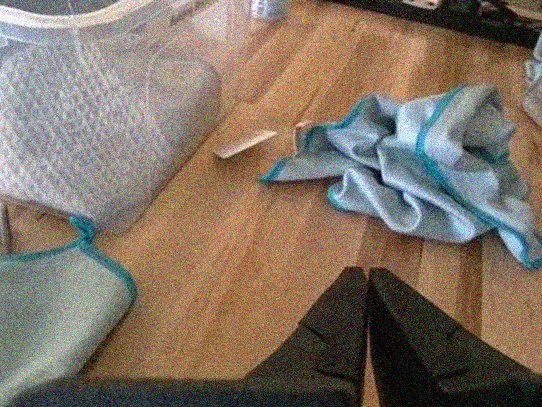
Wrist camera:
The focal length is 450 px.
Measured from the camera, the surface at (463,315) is 0.277m away.
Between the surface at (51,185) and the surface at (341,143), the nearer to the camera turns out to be the surface at (51,185).
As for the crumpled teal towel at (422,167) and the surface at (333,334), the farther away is the crumpled teal towel at (422,167).
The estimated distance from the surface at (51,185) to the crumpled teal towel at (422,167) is 0.254m.
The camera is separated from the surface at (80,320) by 0.246m.
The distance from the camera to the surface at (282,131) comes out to 0.416m.
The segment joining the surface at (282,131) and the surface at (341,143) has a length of 0.078m.
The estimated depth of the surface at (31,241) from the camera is 0.309m.
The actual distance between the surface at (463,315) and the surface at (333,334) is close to 0.243m.
